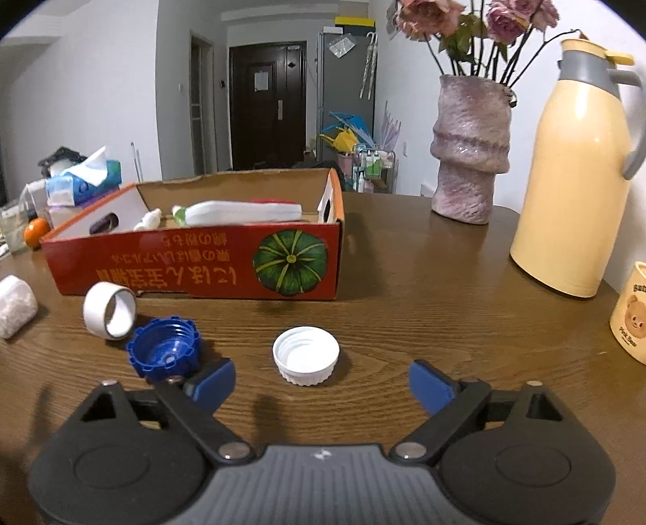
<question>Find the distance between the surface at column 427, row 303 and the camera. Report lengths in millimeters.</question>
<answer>approximately 258 mm</answer>
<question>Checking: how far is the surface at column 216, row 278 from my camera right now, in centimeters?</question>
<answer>approximately 24.2 cm</answer>
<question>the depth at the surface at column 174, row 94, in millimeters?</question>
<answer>approximately 2255 mm</answer>
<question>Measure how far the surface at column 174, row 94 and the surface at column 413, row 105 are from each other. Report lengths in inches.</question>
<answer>approximately 93.3 in</answer>
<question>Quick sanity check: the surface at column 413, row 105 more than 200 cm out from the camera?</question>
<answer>no</answer>
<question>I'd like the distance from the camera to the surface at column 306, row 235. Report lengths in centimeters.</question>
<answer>approximately 22.0 cm</answer>
